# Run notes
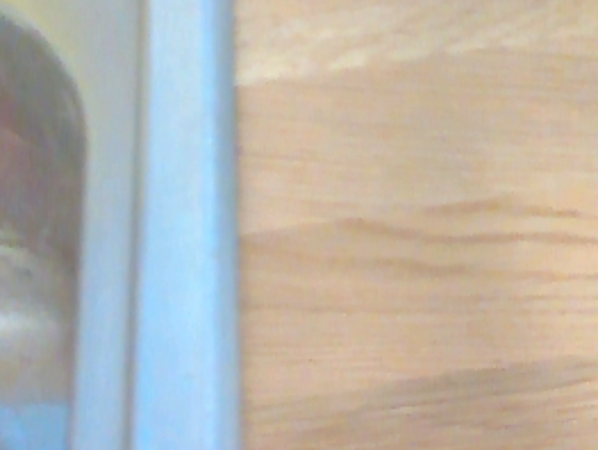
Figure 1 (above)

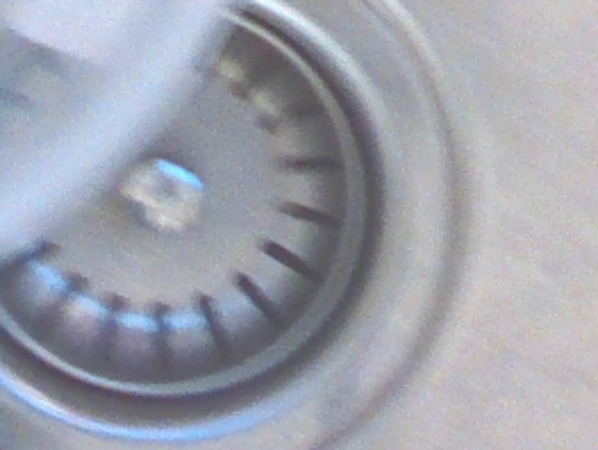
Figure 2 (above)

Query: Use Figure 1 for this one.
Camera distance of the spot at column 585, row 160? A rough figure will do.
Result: Roughly 37 cm from the viewpoint.
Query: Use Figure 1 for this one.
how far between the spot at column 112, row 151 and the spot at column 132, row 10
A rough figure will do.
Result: Best guess: 5 cm.
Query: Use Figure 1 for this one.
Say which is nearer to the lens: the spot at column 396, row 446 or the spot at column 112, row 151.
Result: The nearer one is the spot at column 396, row 446.
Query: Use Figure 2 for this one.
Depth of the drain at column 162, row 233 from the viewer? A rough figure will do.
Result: 27 cm from the camera.
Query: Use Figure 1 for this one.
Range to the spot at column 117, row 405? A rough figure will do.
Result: The spot at column 117, row 405 sits about 35 cm away.
